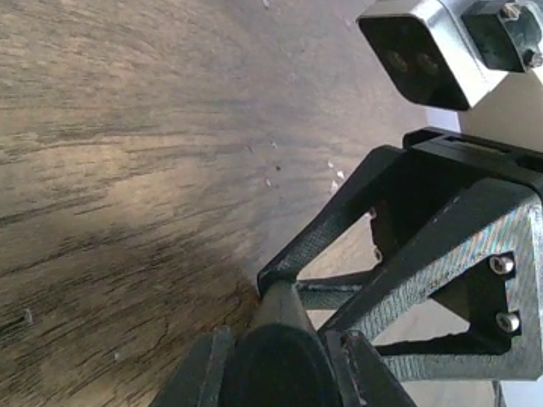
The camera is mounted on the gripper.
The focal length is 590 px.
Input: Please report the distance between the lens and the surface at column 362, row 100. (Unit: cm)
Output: That's 44.5cm.
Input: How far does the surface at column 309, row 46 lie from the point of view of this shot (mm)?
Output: It's roughly 354mm from the lens.
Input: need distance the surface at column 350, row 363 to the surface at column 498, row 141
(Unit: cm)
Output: approx 16.6cm
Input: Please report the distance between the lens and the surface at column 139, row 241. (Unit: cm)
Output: Somewhere near 16.4cm.
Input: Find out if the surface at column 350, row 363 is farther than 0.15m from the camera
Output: no
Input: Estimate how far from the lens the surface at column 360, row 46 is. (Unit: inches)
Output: 19.3in from the camera.
